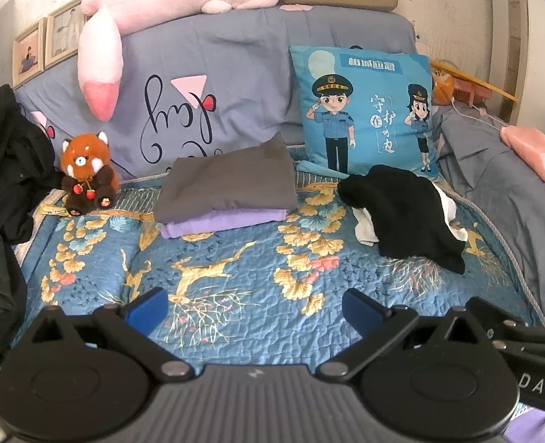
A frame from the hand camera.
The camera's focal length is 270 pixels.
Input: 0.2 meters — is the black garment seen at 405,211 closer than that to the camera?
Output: no
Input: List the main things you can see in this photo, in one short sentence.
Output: A red panda plush, folded cloths, a black garment, a blue cartoon cushion, a pink plush and a black gripper are on or around a sofa or bed with a blue floral cover.
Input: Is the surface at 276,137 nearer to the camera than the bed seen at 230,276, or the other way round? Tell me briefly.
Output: The closer one is the bed seen at 230,276.
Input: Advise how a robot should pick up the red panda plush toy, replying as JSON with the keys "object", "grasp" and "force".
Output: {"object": "red panda plush toy", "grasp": "close the fingers around the sides of its body", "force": "gentle, since it is soft"}
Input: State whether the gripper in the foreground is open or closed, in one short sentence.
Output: The gripper is open, with its two fingers spread apart.
